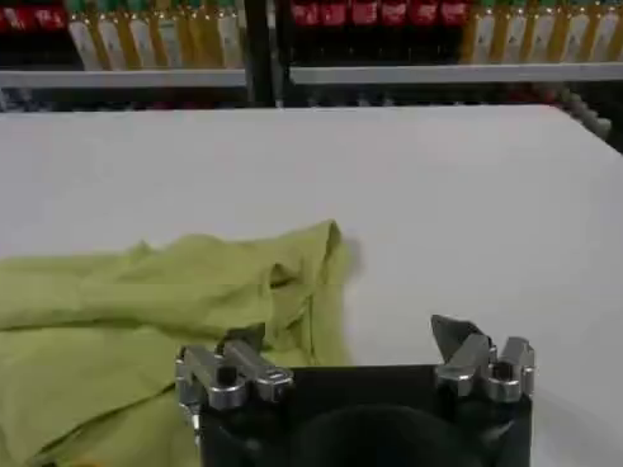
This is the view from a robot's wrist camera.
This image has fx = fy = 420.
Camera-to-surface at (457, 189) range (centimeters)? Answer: roughly 41.6 cm
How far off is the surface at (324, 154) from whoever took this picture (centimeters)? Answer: roughly 49.3 cm
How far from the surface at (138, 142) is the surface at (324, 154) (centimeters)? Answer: roughly 23.7 cm
